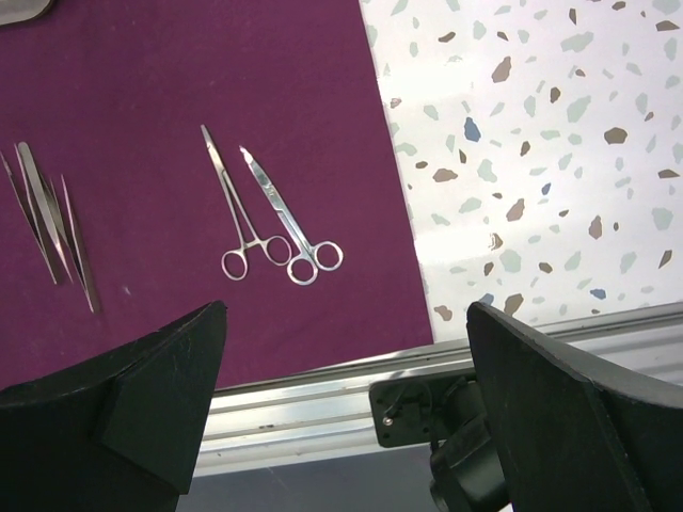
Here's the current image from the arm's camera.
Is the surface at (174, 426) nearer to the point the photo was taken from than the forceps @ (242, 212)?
Yes.
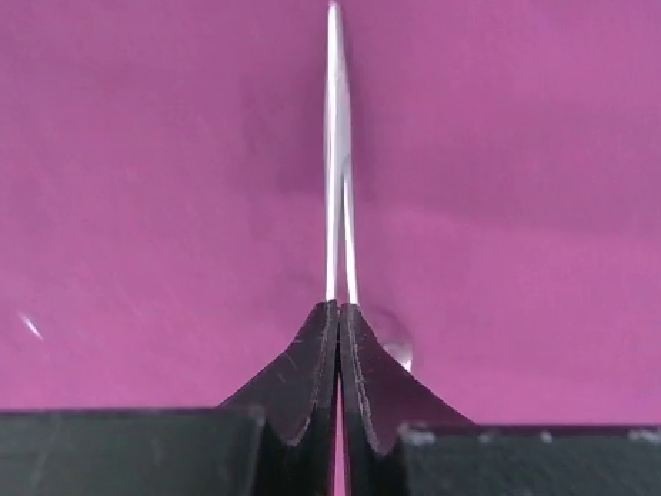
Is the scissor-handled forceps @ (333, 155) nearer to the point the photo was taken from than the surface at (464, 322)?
Yes.
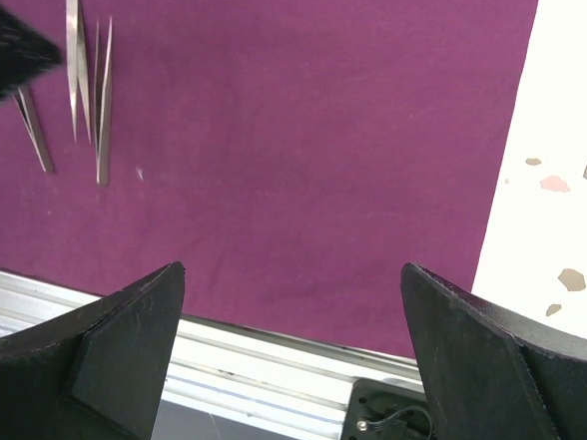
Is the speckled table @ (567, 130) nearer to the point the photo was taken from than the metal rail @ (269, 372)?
Yes.
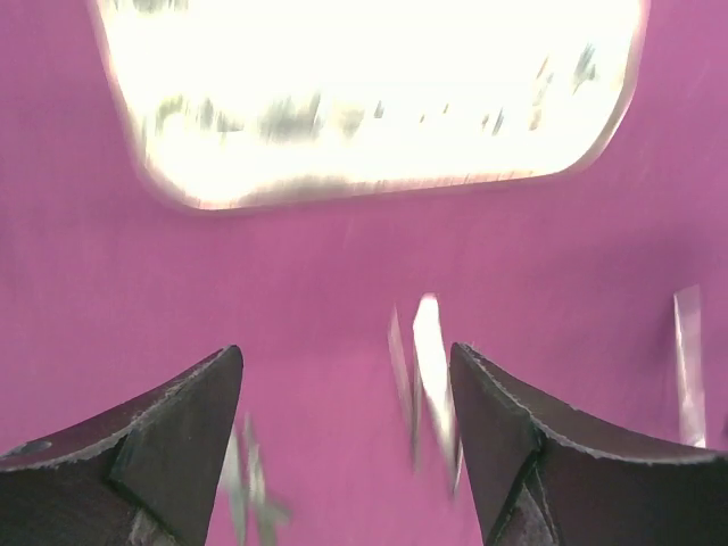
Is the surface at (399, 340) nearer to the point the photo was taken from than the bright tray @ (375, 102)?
No.
